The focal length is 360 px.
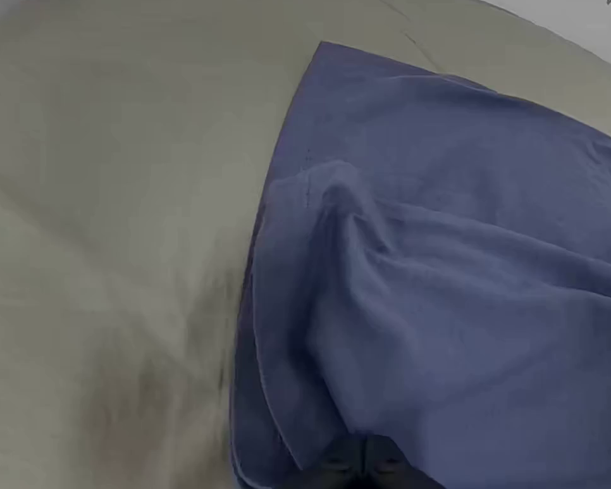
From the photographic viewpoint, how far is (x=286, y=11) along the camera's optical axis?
1.246 feet

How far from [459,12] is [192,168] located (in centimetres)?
60.6

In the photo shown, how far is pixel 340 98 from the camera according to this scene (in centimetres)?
24.4

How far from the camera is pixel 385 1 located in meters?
0.481

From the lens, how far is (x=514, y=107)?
261mm

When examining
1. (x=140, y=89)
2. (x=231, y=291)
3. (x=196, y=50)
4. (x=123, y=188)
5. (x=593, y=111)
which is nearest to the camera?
(x=231, y=291)

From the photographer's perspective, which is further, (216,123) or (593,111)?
(593,111)

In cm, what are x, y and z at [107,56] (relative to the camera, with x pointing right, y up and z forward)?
(-19.5, 18.3, 29.0)

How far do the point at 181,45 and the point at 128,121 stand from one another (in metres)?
0.128

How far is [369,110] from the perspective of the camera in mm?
237

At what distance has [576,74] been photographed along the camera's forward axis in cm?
44.7

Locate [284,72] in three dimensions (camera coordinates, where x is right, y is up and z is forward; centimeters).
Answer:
(-2.1, 13.9, 27.1)

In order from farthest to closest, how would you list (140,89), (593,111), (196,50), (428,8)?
(428,8), (593,111), (196,50), (140,89)

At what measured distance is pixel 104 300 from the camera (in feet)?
0.493

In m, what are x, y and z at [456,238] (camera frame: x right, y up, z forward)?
(0.079, 0.005, 0.176)

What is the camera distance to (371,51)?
1.047 ft

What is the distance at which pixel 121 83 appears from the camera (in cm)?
25.5

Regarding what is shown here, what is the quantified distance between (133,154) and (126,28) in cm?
25.6

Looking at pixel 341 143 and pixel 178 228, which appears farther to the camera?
pixel 341 143

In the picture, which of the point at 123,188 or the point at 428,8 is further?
the point at 428,8

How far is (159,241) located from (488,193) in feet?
0.626

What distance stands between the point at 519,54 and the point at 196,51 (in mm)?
443

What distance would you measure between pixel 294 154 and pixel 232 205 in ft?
0.168
